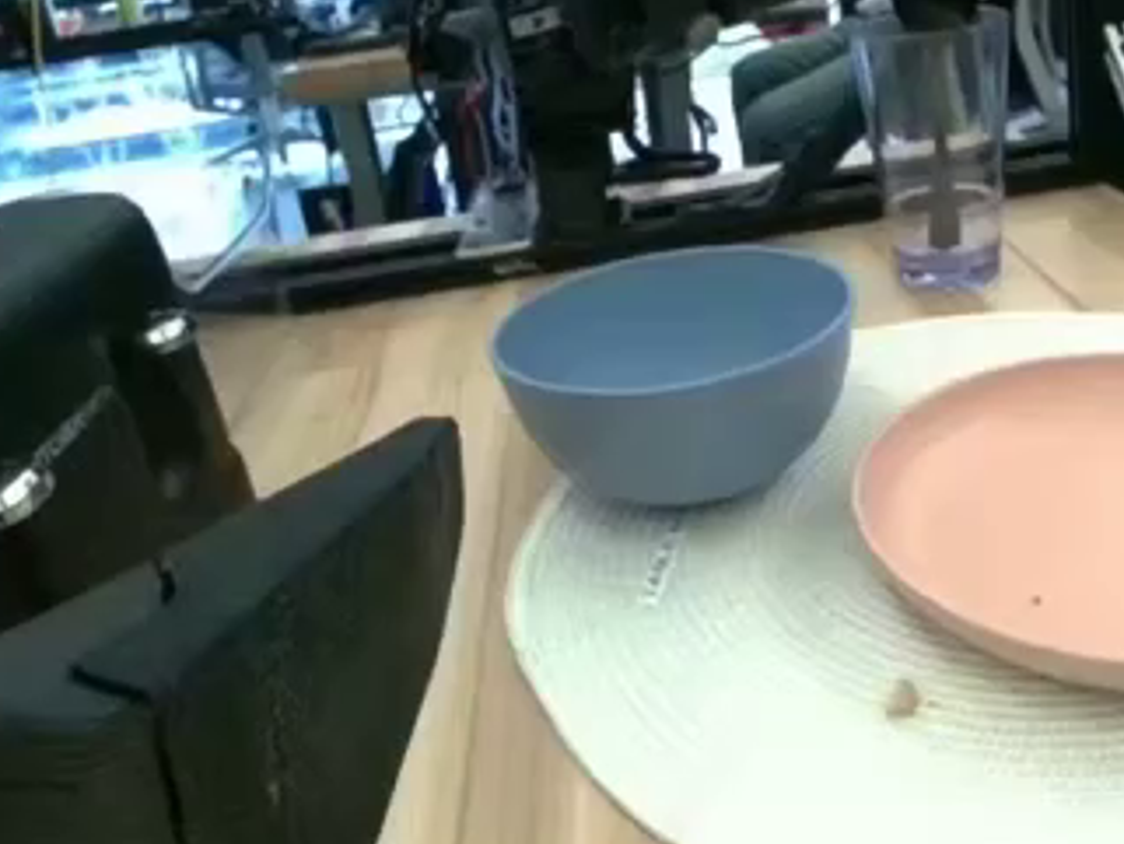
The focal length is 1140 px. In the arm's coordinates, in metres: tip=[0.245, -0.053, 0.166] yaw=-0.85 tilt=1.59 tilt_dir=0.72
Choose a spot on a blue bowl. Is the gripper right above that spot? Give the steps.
Blue bowl: pixel (677, 414)
Spot straight below the gripper: below the image
Error right in the image ≈ -0.040 m
Error up in the image ≈ 0.271 m
Image right, in the arm's axes = (cos(yaw), sin(yaw)) = (cos(-0.85), sin(-0.85)) = (0.660, -0.751)
Image up, in the arm's axes = (-sin(yaw), cos(yaw)) = (0.751, 0.660)
Move = error right × image right + error up × image up = -0.040 × (0.660, -0.751) + 0.271 × (0.751, 0.660) = (0.177, 0.209) m
New position = tip + move = (0.245, -0.053) + (0.177, 0.209) = (0.422, 0.156) m
Distance to move = √(0.177² + 0.209²) = 0.274 m
Lined up (within 0.02 m)? 0.274 ≥ 0.02, so no
